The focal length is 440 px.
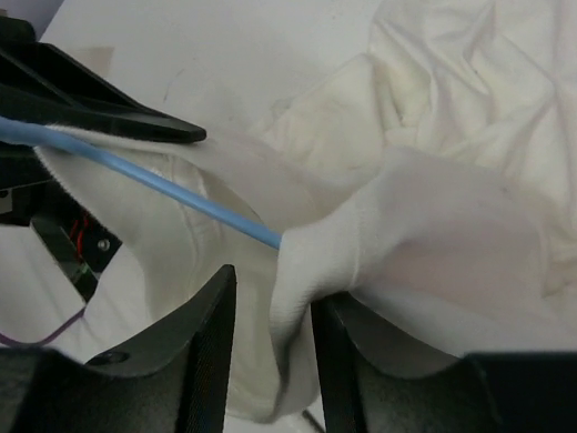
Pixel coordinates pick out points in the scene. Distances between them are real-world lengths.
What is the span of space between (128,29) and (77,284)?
0.327m

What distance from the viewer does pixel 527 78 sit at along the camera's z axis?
1.125 feet

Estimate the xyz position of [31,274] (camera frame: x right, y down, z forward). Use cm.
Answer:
(-33.6, 7.6, 56.0)

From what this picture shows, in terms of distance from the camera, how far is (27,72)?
0.142 m

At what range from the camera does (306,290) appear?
115 millimetres

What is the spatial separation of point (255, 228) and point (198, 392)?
5.9 cm

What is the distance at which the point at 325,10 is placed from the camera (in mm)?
430

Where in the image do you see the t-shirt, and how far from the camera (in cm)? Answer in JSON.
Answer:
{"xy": [468, 102], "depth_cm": 33.5}

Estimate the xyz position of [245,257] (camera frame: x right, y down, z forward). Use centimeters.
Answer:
(-1.6, 1.5, 16.1)

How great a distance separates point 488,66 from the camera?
1.163 ft

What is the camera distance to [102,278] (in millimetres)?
503

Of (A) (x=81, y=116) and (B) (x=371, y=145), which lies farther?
(B) (x=371, y=145)

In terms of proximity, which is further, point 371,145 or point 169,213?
point 371,145

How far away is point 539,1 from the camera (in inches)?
13.82

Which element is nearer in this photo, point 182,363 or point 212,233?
point 182,363

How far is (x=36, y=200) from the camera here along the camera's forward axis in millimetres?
474

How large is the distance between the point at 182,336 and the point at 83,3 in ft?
2.123

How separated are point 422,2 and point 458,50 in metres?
0.064
